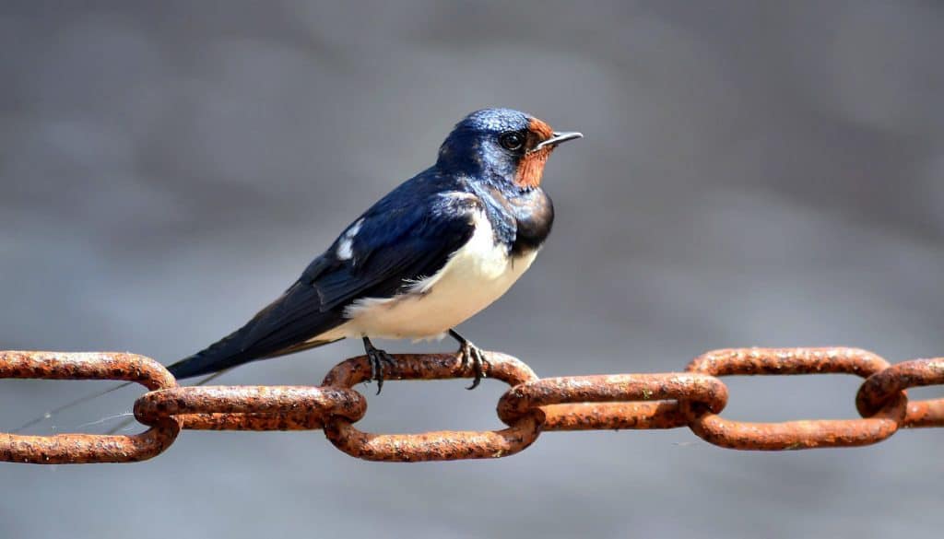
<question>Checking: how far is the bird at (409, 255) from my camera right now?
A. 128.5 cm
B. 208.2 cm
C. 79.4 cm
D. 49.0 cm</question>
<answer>D. 49.0 cm</answer>
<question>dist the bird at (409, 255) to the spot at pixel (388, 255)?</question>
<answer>0.6 cm</answer>
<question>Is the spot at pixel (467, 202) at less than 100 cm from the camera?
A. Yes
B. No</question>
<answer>A. Yes</answer>
